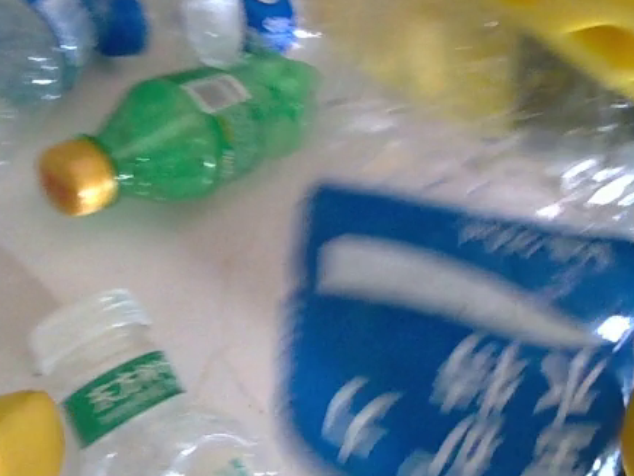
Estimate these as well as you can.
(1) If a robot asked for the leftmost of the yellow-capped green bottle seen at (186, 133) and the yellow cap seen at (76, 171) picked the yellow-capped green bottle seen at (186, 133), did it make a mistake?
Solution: Yes.
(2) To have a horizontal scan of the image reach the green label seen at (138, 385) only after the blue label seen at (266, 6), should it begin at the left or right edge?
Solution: Right.
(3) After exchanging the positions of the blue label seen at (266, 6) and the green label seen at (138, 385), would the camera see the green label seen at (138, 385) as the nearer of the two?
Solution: No.
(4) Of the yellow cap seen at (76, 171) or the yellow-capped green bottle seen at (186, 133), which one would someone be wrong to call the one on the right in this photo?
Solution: The yellow cap.
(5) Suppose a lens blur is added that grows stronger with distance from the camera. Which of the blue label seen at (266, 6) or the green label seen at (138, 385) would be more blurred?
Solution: The blue label.
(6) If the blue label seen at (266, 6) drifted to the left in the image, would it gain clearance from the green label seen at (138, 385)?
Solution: No.
